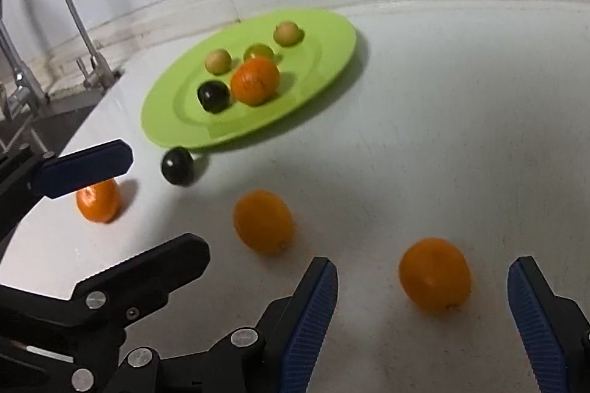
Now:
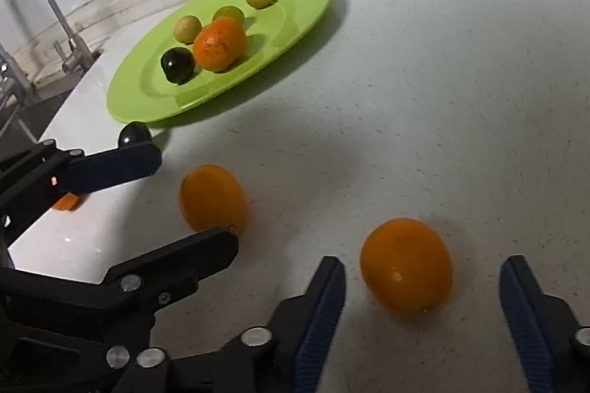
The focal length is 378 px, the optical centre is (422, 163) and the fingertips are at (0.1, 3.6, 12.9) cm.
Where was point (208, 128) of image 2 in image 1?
[247, 157]
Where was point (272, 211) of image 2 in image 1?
[314, 233]
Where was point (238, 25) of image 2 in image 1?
[273, 64]
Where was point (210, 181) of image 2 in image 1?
[262, 205]
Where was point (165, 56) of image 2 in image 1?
[202, 87]
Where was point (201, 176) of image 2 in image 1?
[253, 200]
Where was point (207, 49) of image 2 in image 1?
[245, 85]
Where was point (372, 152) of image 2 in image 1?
[397, 184]
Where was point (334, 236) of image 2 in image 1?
[370, 254]
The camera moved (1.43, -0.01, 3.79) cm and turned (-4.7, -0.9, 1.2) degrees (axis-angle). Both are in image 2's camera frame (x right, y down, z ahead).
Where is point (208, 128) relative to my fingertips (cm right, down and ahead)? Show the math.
Match in image 1: (247, 157)
Lens distortion: too large to triangulate
Depth: about 21.2 cm
Right of the camera: about -13.6 cm
Down from the camera: about -2.2 cm
Offset = (right, down, depth) - fingertips = (-13.6, -2.2, 21.2) - (0.1, 3.6, 12.9) = (-13.7, -5.8, 8.3) cm
Would closing now pinch that exact spot? no
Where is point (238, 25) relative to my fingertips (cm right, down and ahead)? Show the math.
Match in image 1: (273, 64)
Lens distortion: too large to triangulate
Depth: about 23.1 cm
Right of the camera: about -13.0 cm
Down from the camera: about -9.7 cm
Offset = (right, down, depth) - fingertips = (-13.0, -9.7, 23.1) - (0.1, 3.6, 12.9) = (-13.1, -13.3, 10.2) cm
Would closing now pinch that exact spot? no
